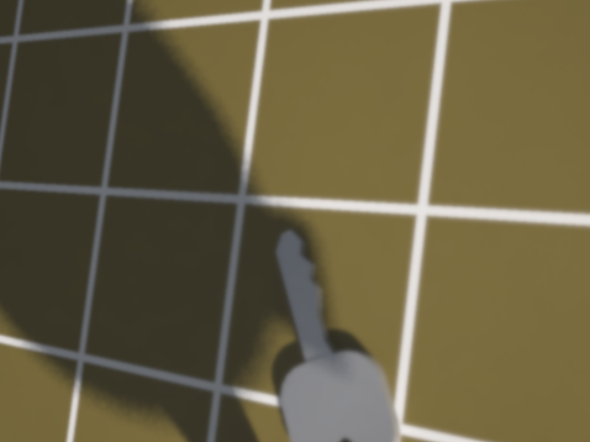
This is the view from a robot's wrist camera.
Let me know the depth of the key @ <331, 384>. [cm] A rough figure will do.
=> around 12 centimeters
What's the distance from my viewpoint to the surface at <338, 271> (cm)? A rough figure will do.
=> around 13 centimeters
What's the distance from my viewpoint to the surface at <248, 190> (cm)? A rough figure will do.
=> around 14 centimeters
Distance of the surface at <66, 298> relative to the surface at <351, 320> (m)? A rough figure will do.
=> around 0.08 meters
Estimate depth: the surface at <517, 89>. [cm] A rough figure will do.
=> around 12 centimeters
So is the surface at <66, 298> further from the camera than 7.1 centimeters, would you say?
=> yep
